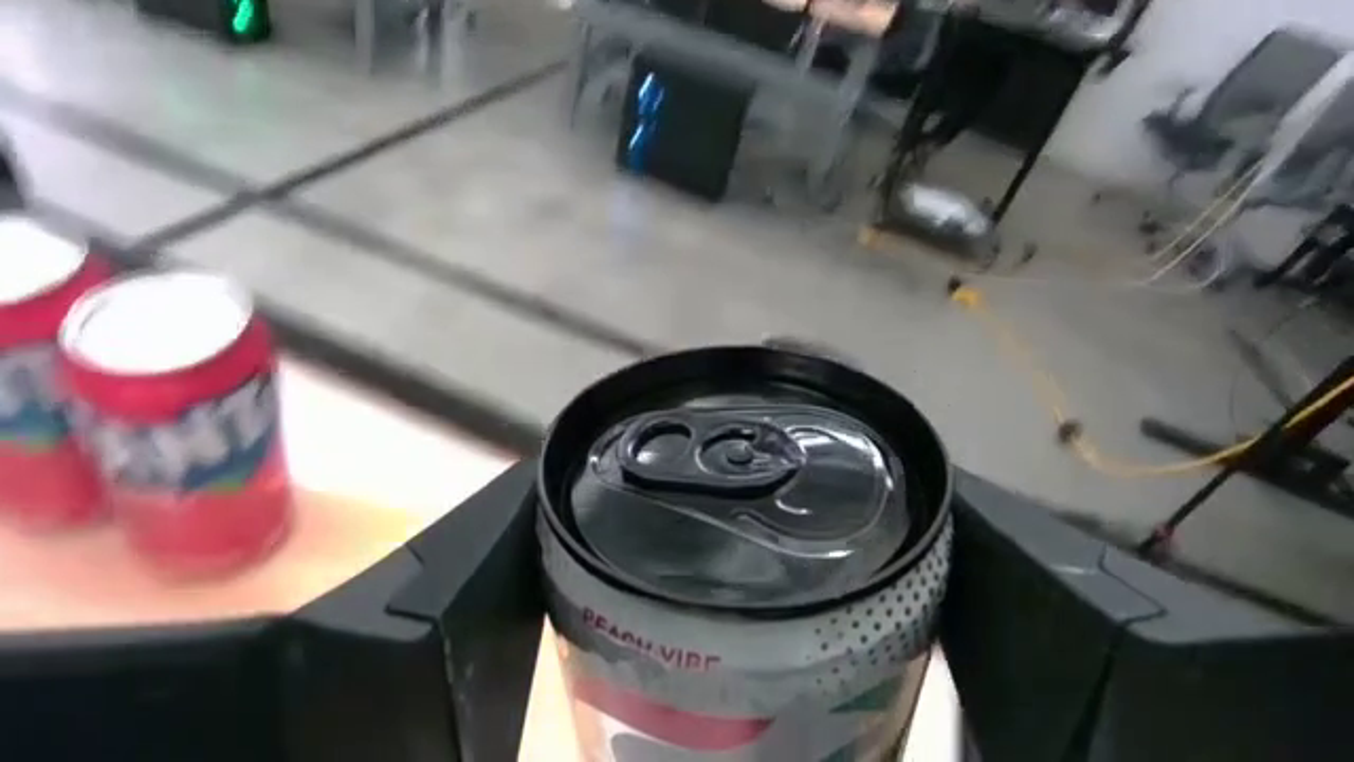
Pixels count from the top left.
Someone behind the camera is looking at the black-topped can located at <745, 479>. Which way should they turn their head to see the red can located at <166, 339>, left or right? Left.
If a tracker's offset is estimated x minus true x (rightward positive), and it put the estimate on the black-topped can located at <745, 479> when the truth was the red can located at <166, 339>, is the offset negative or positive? Positive.
